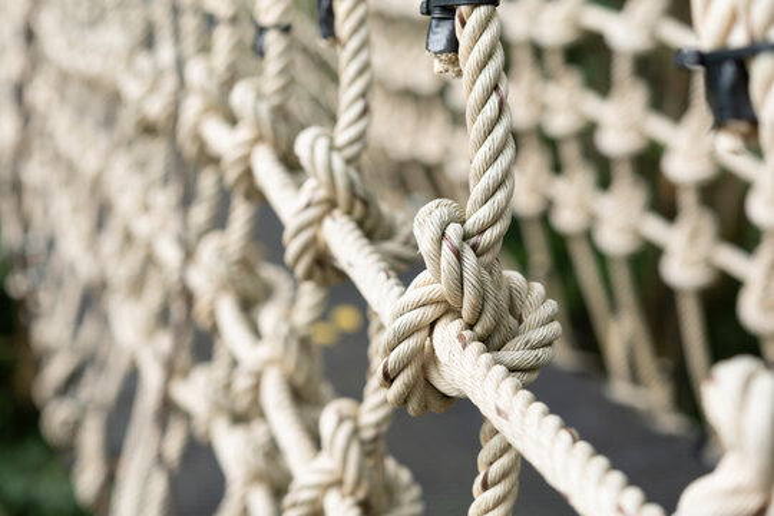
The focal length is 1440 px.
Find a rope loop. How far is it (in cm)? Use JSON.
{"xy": [323, 202], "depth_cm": 72.7}
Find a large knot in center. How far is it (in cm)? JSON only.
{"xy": [437, 300], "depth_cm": 58.1}
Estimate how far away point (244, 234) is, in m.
0.95
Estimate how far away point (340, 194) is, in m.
0.71
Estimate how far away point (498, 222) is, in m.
0.57
